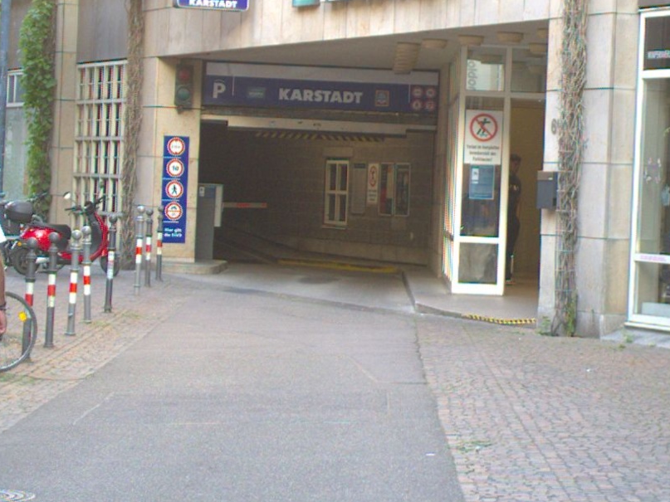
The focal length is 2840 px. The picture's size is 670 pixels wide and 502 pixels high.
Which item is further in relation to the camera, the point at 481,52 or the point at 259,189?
the point at 259,189

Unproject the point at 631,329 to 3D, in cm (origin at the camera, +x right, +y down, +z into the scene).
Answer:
(295, 78, 2841)

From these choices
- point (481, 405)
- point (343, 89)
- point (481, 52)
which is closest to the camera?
point (481, 405)

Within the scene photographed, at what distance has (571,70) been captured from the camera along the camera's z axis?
35274 millimetres

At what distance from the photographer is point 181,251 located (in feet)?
125

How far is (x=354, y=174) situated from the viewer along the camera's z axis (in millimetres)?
50085

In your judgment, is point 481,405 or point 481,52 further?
point 481,52

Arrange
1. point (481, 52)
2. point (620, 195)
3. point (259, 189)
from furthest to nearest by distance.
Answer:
point (259, 189) → point (481, 52) → point (620, 195)

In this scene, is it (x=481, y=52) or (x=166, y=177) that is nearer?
(x=481, y=52)

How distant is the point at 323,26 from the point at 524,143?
3384 mm

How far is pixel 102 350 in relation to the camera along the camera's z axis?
85.5ft

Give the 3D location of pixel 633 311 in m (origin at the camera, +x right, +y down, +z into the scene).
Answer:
(2.98, 0.60, 28.41)

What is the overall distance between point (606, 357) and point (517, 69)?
10.7m

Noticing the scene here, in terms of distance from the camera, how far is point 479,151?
37134 millimetres

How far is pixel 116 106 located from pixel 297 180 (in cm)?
615

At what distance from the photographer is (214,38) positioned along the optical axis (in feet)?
135

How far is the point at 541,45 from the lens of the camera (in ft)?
115

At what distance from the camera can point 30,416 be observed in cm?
1892

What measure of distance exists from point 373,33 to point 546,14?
5.17 m

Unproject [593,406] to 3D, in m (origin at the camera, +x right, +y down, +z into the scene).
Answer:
(1.76, 1.06, 19.43)

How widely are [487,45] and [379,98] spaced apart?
8017 mm

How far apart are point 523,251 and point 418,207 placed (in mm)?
11931

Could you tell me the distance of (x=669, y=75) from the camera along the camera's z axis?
28.2 metres
